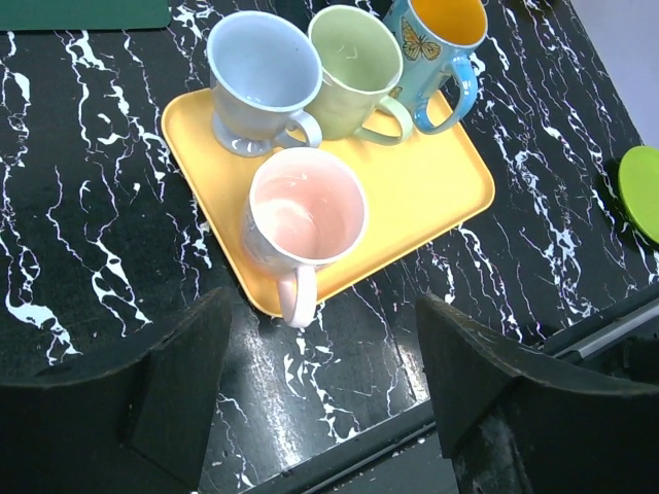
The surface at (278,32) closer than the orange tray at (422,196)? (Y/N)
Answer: Y
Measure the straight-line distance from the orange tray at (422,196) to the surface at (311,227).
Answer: ~132 millimetres
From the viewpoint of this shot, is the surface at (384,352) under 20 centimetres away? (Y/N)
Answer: N
